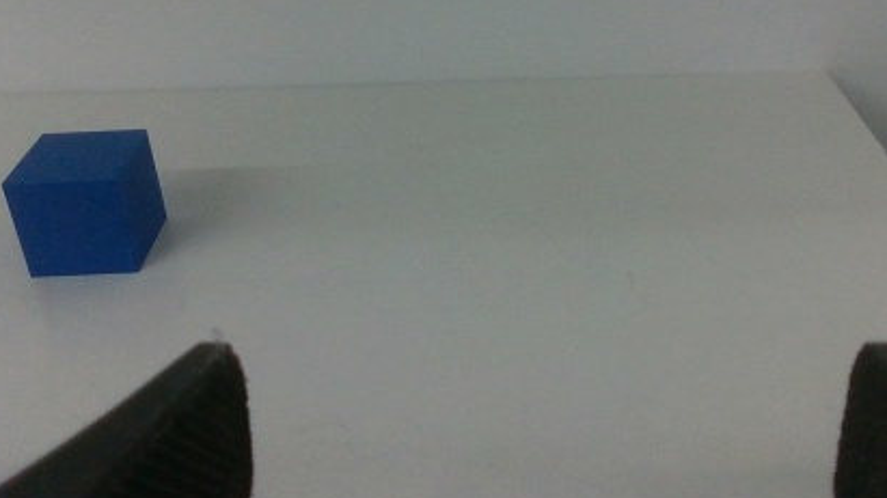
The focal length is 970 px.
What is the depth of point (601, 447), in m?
0.349
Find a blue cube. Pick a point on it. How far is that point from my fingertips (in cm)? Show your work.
Where the fingertips would meet: at (538, 425), depth ≈ 11.9 cm
Blue cube: at (83, 188), depth ≈ 43.3 cm
Forward = object depth - fingertip depth = 43.3 - 11.9 = 31.4 cm
Right of the fingertips ≈ -18.2 cm
Down from the fingertips ≈ -2.0 cm
Straight-line distance = sqrt(forward^2 + right^2 + down^2) = sqrt(31.4^2 + (-18.2)^2 + (-2.0)^2) = 36.3 cm
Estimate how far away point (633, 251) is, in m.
0.461
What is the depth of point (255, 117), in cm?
60.7
